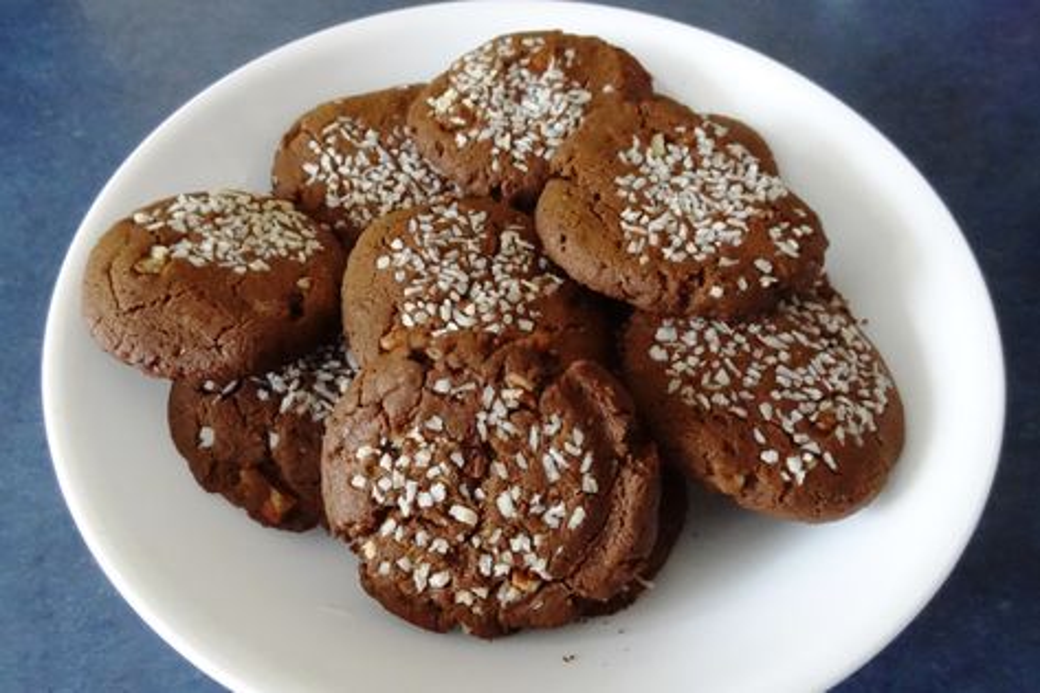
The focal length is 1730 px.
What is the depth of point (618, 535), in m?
0.35
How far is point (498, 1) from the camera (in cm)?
42.8
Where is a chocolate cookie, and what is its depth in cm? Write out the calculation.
Pixel: (491, 489)
Endpoints: (324, 458), (654, 515)
Size in the image = sqrt((654 - 324)**2 + (515 - 458)**2) = 335 px
Actual size ~ 6.9 cm
Depth = focal length * actual size / size in the image = 1730 * 6.9 / 335 = 35.6 cm
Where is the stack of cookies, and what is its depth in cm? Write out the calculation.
Pixel: (506, 335)
Endpoints: (84, 309), (882, 361)
Size in the image = sqrt((882 - 84)**2 + (361 - 309)**2) = 800 px
Actual size ~ 17.2 cm
Depth = focal length * actual size / size in the image = 1730 * 17.2 / 800 = 37.2 cm
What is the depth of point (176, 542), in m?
0.36
